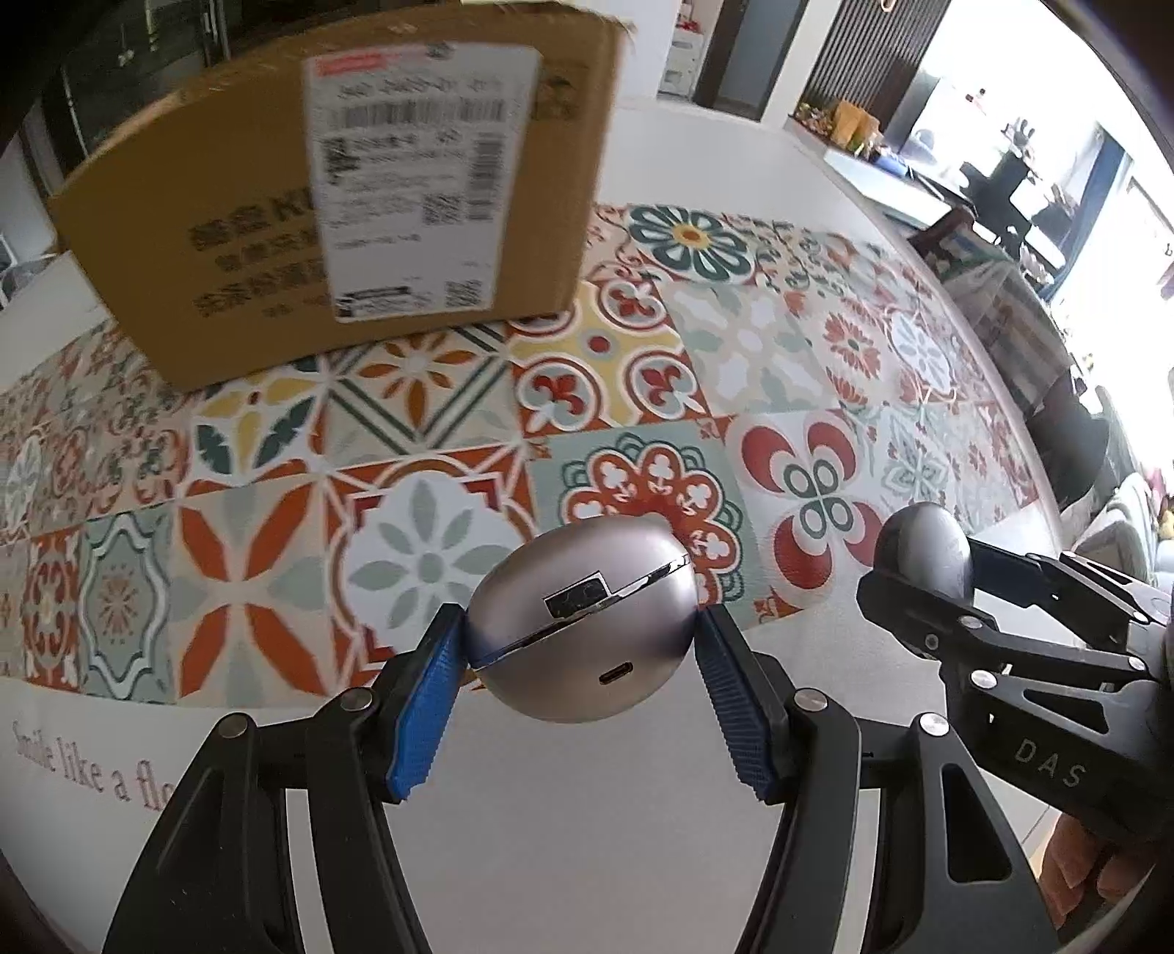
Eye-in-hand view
i wonder if the silver earbud case near (582, 624) is wider than 15 centimeters -> nope
What is the distance between the camera and the silver earbud case near (582, 624)? Report lengths in cm. Tell me briefly. -> 10.0 centimeters or so.
Tell me the distance between the cardboard box near (330, 191) and the silver earbud case near (582, 624). Report lengths in cm. Tell me briefly. -> They're about 16.8 centimeters apart.
